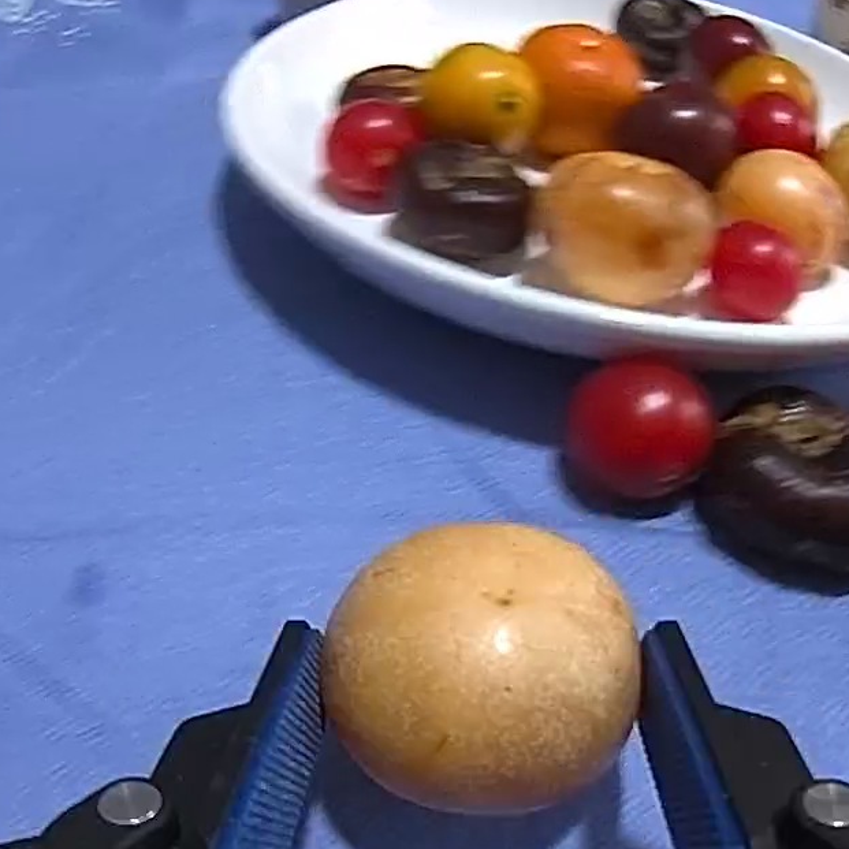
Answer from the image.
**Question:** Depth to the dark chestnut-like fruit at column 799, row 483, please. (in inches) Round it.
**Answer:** 6 inches

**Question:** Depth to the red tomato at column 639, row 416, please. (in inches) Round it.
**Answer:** 7 inches

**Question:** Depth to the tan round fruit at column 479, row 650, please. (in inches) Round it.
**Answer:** 4 inches

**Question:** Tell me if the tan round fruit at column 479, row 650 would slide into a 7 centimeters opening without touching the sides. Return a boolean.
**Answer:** true

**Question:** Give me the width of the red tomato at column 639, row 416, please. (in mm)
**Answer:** 30 millimeters

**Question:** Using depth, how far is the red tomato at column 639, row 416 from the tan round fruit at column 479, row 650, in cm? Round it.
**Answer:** 8 centimeters

